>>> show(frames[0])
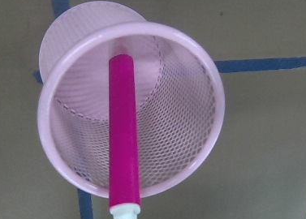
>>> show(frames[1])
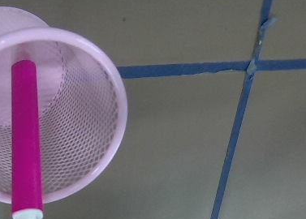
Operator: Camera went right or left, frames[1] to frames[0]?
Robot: Left.
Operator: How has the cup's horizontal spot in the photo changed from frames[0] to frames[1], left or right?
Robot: Left.
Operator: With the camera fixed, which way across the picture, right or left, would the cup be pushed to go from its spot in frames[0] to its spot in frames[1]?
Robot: Left.
